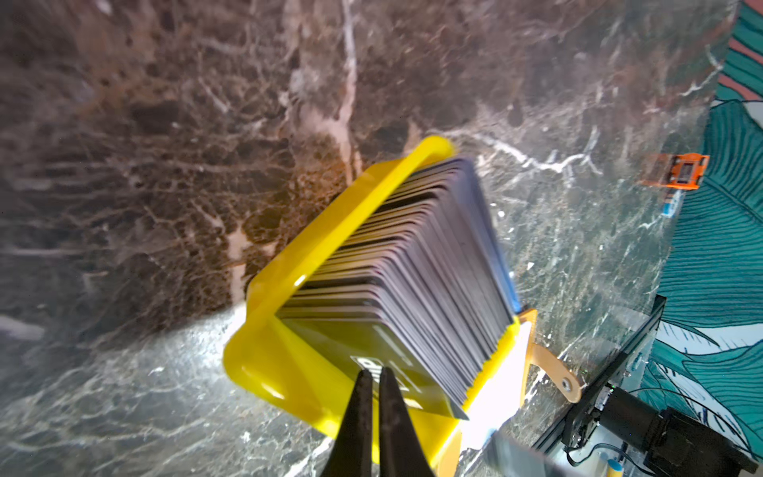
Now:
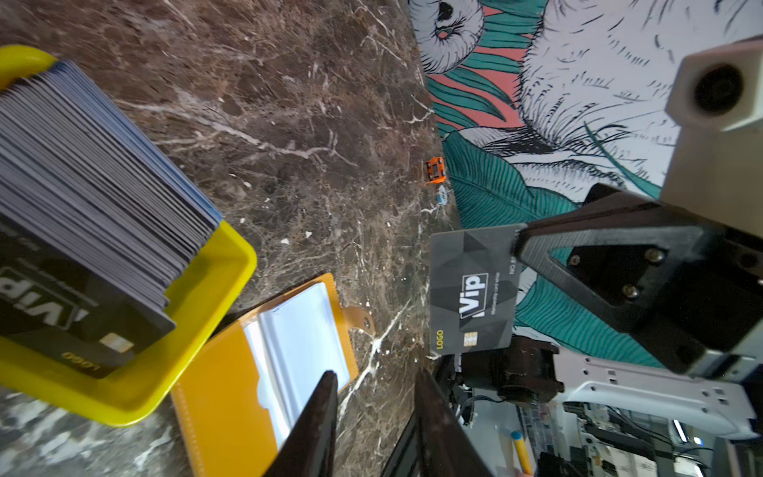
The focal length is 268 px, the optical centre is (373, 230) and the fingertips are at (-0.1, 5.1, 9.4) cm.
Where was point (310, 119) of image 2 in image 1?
[581, 114]
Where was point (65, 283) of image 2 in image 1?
[409, 379]
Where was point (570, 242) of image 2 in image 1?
out of view
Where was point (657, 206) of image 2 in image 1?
out of view
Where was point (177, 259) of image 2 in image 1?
[481, 358]
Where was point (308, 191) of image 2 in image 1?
[546, 215]
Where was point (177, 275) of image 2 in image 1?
[477, 374]
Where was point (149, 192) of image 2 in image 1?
[482, 296]
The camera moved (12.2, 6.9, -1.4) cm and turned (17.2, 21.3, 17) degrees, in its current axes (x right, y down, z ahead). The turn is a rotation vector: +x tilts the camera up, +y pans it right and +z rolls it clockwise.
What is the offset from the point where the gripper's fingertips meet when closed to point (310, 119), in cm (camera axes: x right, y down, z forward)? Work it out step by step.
Match in image 1: (581, 114)
Lens distortion: small
With the camera's turn undone = (581, 114) rotated by (-17.2, -21.3, -17) degrees = (422, 182)
Parallax in x = 422 - 310 = 112 px
Pixels from centre = 422 - 373 = 49 px
Depth = (focal length * move right - pixels from centre * move ahead) / parallax = (268 * 12.2 - 49 * (-1.4)) / 112 = (3269.6 - (-68.6)) / 112 = 3338.2 / 112 = 29.8 cm
Right of the camera: about -7.0 cm
Down from the camera: about -11.6 cm
From the fingertips = (right, down, depth) - fingertips = (-7.0, -11.6, 29.8) - (-0.1, 5.1, 9.4) = (-6.9, -16.7, 20.4) cm
If I closed now, would that point be between the fingertips? no
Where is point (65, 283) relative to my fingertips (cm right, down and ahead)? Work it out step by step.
Match in image 1: (409, 379)
Lens distortion: small
With the camera's turn undone = (409, 379) rotated by (-17.2, -21.3, -17) degrees = (372, 499)
Parallax in x = 372 - 65 = 307 px
Pixels from centre = 372 - 373 = -1 px
Depth = (focal length * move right - pixels from centre * move ahead) / parallax = (268 * 12.2 - (-1) * (-1.4)) / 307 = (3269.6 - 1.4) / 307 = 3268.2 / 307 = 10.6 cm
Right of the camera = (x - centre x) * depth / focal length = (65 - 373) * 10.6 / 268 = -12.2 cm
Down from the camera = (y - centre y) * depth / focal length = (283 - 230) * 10.6 / 268 = 2.1 cm
From the fingertips = (right, down, depth) - fingertips = (-12.2, 2.1, 10.6) - (-0.1, 5.1, 9.4) = (-12.1, -3.0, 1.2) cm
If I closed now, would that point be between the fingertips? no
